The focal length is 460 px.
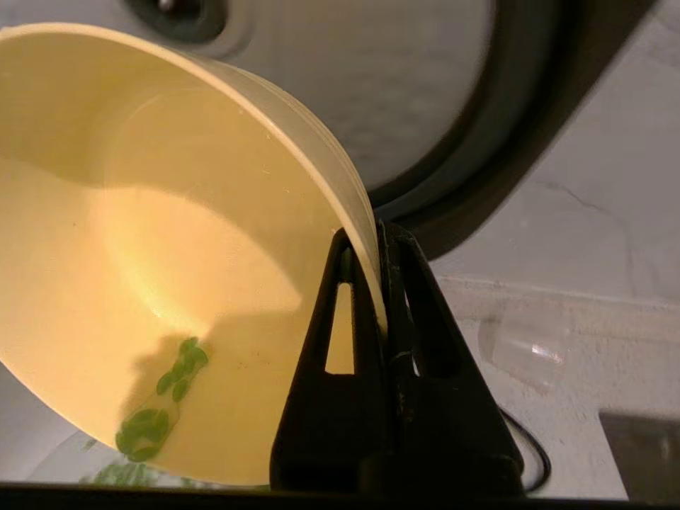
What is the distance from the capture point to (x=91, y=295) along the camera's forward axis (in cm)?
17.7

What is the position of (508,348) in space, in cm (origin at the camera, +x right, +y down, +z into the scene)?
(17.2, 9.6, 46.8)

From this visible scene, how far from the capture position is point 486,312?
48.4 cm

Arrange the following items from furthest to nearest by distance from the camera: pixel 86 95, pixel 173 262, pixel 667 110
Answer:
1. pixel 667 110
2. pixel 173 262
3. pixel 86 95

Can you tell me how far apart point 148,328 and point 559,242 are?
1.278ft

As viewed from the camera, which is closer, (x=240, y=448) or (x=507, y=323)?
(x=240, y=448)

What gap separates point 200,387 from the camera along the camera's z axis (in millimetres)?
183

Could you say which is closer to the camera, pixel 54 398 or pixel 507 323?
pixel 54 398

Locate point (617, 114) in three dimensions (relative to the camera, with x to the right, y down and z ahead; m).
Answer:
(0.209, -0.106, 0.345)

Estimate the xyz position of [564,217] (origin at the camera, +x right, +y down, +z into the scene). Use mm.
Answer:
(206, -35, 421)

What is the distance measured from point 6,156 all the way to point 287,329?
11.4 centimetres

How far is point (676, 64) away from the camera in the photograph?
0.317 metres

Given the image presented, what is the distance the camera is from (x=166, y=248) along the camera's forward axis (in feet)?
0.608

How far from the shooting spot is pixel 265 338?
18.8 centimetres

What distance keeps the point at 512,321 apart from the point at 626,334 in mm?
126

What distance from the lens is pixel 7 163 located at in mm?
145

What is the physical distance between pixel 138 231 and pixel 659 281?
475 millimetres

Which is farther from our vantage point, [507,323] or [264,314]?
[507,323]

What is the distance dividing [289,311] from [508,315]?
361 mm

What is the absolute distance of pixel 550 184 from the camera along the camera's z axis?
15.62 inches

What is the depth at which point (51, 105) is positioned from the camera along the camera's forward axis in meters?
0.135

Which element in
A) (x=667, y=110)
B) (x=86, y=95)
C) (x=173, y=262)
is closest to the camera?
(x=86, y=95)

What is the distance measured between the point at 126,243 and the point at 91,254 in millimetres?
14
